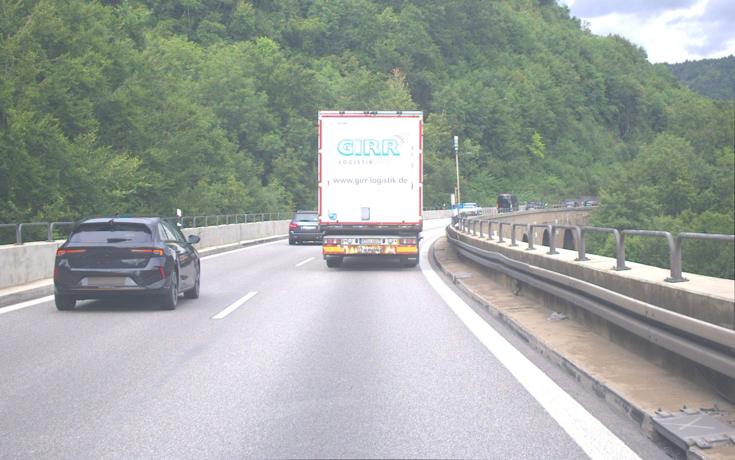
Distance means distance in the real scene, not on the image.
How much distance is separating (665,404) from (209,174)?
5772 centimetres

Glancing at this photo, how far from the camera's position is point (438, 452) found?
8212 millimetres

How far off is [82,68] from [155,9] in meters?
22.9

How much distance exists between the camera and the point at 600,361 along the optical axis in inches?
470

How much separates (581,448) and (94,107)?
38.4 meters

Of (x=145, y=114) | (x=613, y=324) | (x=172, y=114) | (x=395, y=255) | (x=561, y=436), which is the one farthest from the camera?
(x=172, y=114)

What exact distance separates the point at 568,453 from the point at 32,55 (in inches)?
1809

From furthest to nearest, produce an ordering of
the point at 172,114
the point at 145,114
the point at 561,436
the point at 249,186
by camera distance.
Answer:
the point at 249,186 → the point at 172,114 → the point at 145,114 → the point at 561,436

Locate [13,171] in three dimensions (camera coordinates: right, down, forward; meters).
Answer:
(-10.91, -1.67, 40.75)

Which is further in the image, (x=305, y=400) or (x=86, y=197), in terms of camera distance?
(x=86, y=197)

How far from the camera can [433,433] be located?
882 cm

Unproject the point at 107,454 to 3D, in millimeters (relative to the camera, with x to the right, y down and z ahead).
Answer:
(-1577, 1389, 8023)

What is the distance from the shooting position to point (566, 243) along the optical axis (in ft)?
58.2

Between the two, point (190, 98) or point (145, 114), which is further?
point (190, 98)

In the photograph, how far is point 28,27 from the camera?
43.9 m

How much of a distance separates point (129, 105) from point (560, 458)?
1809 inches

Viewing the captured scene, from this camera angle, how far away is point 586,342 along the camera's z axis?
1347cm

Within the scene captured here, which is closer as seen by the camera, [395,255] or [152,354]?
[152,354]

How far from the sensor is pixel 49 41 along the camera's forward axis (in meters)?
44.0

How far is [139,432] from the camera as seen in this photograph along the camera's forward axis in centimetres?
884

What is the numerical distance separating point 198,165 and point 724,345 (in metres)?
49.6

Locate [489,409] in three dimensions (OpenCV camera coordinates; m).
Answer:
(0.94, 1.38, 9.93)

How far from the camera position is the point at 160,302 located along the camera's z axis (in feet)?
60.3
